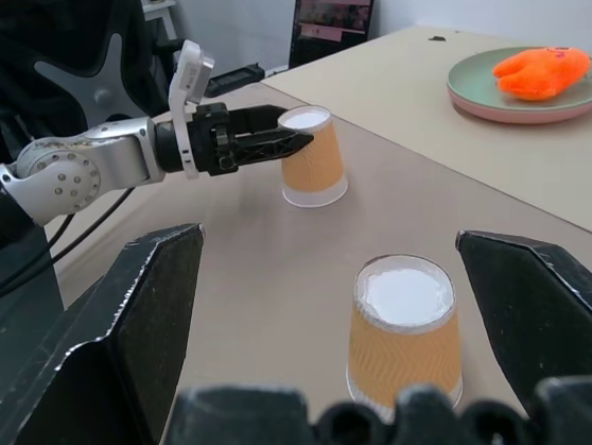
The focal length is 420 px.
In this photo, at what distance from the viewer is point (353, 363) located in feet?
0.822

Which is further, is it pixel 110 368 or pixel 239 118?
pixel 239 118

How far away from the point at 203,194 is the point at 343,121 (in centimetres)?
22.6

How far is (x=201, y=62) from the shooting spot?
13.47 inches

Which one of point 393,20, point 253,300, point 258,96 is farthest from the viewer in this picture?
point 393,20

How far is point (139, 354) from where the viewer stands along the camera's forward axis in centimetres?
6.4

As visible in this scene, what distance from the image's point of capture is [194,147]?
14.63 inches

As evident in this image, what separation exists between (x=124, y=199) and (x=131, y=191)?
14 millimetres

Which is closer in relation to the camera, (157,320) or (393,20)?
(157,320)

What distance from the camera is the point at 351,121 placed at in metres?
0.580

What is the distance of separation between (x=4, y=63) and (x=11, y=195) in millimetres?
1124

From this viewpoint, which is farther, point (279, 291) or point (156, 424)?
point (279, 291)

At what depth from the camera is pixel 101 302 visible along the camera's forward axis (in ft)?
0.206

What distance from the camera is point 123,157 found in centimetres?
36.7

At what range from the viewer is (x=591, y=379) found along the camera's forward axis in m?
0.061

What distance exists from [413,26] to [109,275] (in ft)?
3.101

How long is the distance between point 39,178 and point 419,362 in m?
0.310

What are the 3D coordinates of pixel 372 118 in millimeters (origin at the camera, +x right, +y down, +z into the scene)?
(106, -144, 580)

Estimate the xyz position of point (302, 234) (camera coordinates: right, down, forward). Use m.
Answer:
(0.007, 0.011, 0.406)

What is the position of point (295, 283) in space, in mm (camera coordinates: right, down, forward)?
(0, 50, 355)

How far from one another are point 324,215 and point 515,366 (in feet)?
1.136

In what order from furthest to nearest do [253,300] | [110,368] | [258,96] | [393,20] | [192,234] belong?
[393,20] → [258,96] → [253,300] → [192,234] → [110,368]

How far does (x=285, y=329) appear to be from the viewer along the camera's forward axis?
31.6 cm
